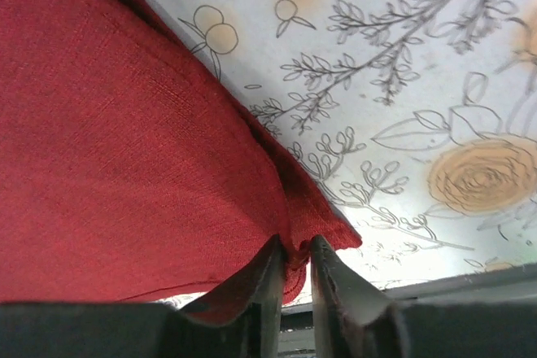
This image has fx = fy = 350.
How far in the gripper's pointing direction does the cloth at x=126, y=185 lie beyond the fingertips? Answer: 1.2 inches
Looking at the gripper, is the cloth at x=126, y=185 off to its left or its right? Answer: left
